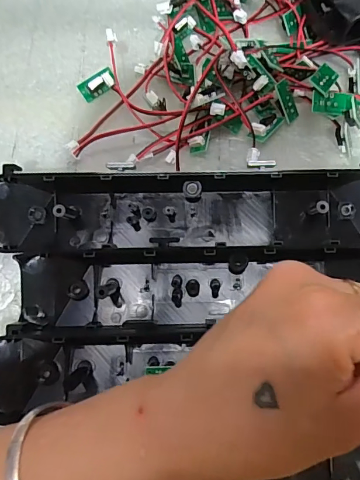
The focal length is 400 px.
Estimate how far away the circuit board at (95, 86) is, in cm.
30.2
